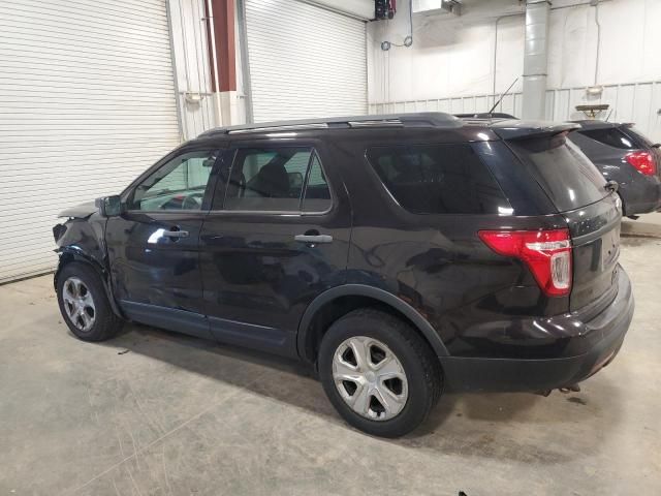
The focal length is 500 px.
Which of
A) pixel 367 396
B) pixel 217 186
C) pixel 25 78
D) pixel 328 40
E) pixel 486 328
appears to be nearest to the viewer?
pixel 486 328

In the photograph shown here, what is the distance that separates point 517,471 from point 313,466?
3.16 feet

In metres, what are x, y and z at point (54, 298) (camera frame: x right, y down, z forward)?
(-3.02, 0.55, 5.46)

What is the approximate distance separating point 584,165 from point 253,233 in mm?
1827

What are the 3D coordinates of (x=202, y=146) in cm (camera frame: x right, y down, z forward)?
(-83, -67, 327)

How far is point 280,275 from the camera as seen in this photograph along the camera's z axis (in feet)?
9.13

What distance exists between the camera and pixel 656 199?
624 centimetres

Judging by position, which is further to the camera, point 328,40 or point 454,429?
point 328,40

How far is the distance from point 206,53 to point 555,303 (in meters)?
7.69

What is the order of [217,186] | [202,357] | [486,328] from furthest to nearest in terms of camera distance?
[202,357] > [217,186] > [486,328]

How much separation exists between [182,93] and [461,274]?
277 inches

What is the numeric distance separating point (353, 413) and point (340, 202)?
1131 millimetres

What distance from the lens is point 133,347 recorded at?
157 inches

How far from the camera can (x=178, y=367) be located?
3609 millimetres

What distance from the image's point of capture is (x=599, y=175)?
2762 mm

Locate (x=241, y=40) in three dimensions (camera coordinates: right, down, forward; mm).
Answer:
(-1646, -3816, 9211)

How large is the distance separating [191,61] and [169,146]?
4.71 ft

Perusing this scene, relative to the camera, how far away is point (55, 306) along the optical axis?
5148 millimetres

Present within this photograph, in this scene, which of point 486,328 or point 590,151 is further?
point 590,151

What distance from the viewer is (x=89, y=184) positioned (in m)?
6.99

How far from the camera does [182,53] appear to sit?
798cm

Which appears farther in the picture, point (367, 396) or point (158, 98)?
point (158, 98)

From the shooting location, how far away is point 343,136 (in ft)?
8.62
